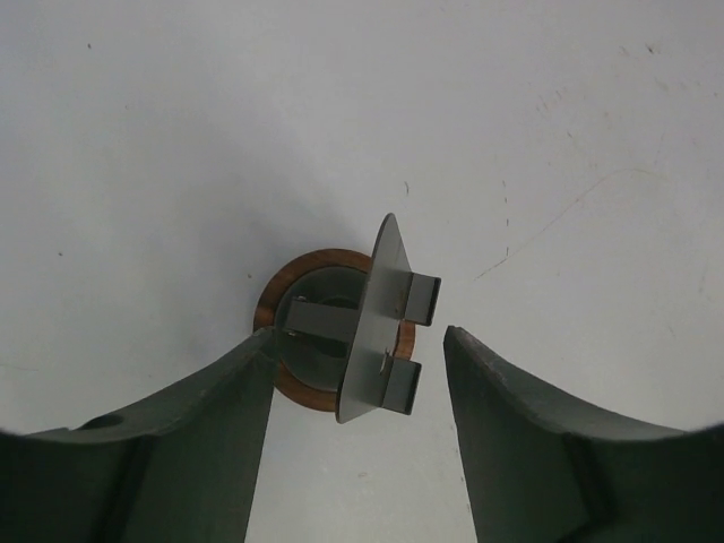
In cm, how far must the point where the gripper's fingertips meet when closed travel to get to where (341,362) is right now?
9.8

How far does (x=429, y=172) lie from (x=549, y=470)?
0.789 ft

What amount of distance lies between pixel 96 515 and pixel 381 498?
0.22 meters

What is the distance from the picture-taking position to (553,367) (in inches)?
10.89

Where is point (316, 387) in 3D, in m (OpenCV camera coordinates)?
(-0.027, 0.061, 0.241)

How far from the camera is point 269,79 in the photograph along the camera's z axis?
11.01 inches

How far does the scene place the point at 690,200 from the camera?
31.4cm

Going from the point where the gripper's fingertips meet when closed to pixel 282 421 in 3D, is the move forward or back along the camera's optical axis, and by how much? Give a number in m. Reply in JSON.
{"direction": "forward", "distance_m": 0.097}

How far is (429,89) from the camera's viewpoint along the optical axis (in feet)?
0.97

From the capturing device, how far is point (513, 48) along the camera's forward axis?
312 mm

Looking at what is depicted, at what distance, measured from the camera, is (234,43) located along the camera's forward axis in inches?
11.02

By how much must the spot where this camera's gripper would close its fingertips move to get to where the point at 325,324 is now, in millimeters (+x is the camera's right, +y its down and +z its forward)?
(-18, 6, 65)

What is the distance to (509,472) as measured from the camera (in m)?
0.08

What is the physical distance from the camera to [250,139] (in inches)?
10.68

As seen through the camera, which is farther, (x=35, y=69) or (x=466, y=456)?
(x=35, y=69)

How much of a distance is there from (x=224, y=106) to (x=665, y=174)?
0.31 metres

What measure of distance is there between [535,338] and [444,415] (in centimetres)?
7.6

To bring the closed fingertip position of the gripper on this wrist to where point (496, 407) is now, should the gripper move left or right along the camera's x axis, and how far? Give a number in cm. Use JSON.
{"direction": "right", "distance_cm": 2.9}

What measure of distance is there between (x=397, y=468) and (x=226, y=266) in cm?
15.2

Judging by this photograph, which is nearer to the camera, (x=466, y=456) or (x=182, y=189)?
(x=466, y=456)

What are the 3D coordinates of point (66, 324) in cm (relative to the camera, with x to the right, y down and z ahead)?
(-16.3, 2.7, 23.8)

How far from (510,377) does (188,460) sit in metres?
0.07

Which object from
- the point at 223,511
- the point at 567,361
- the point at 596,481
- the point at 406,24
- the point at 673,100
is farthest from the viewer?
the point at 673,100

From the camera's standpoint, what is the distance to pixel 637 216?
0.30m

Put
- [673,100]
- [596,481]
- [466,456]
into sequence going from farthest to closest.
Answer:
1. [673,100]
2. [466,456]
3. [596,481]

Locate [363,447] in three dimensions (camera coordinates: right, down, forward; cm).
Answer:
(-0.1, 9.8, 25.1)
